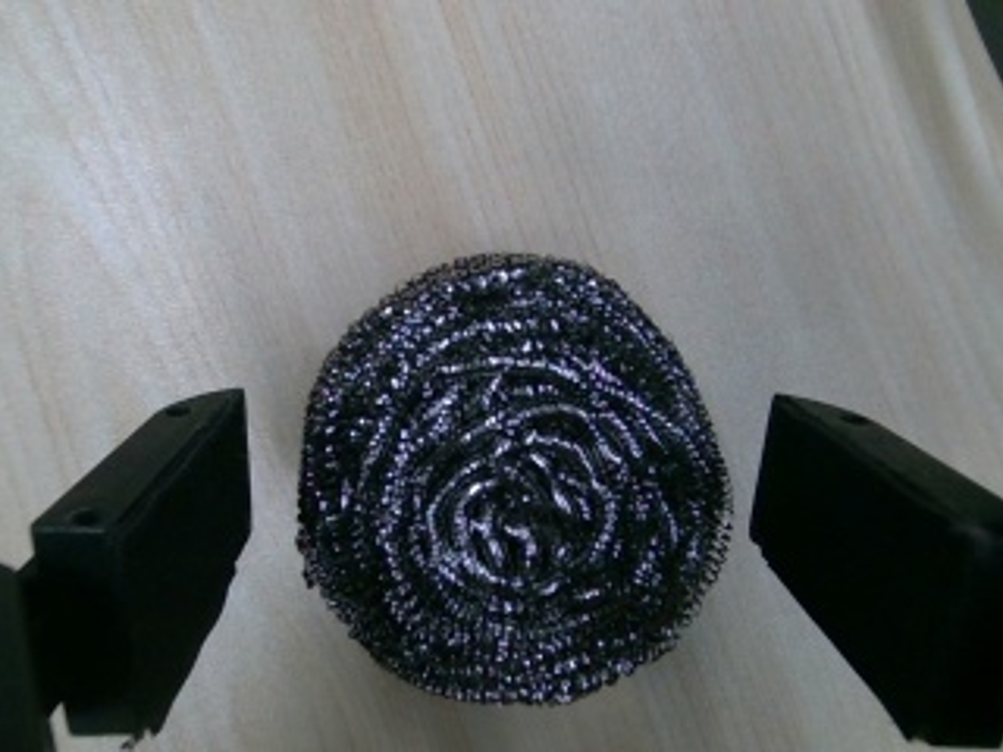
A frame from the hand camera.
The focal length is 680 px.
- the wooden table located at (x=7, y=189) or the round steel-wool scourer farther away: the wooden table
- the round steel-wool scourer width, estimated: 0.055 m
